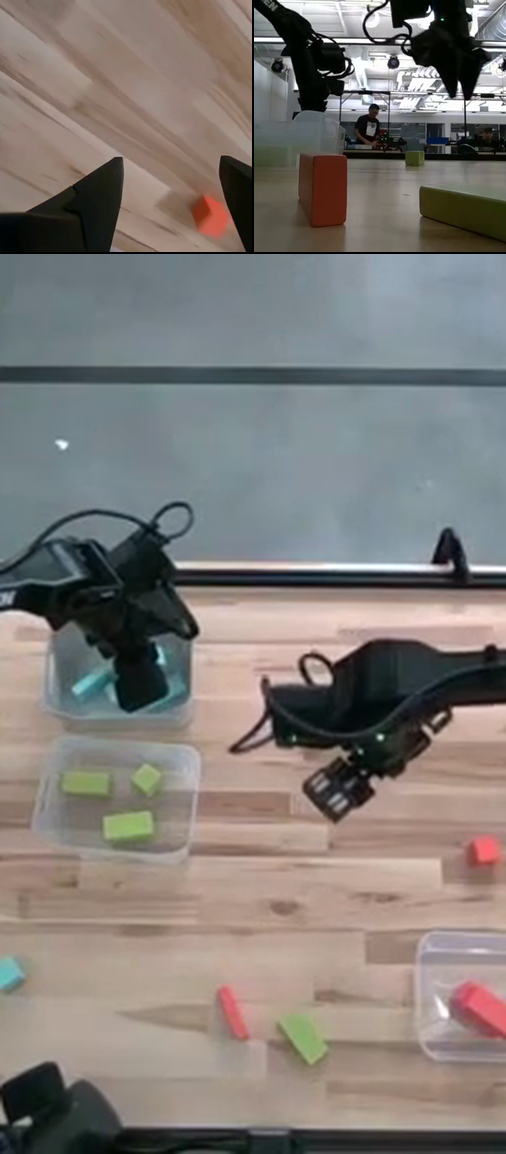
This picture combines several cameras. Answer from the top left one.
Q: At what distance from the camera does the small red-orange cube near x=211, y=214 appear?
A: approx. 0.250 m
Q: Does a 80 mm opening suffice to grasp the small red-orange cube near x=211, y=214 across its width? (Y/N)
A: Y
